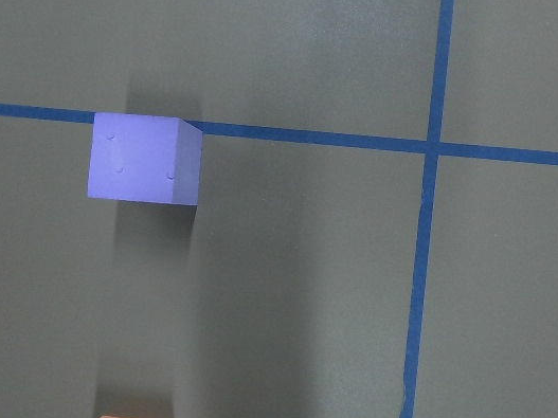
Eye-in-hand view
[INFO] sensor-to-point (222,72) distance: 39.9 centimetres
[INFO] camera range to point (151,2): 40.7 centimetres
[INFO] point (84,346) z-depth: 40.7 centimetres
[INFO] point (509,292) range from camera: 36.9 centimetres
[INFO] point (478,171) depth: 37.4 centimetres
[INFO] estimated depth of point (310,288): 38.7 centimetres
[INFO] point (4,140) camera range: 42.0 centimetres
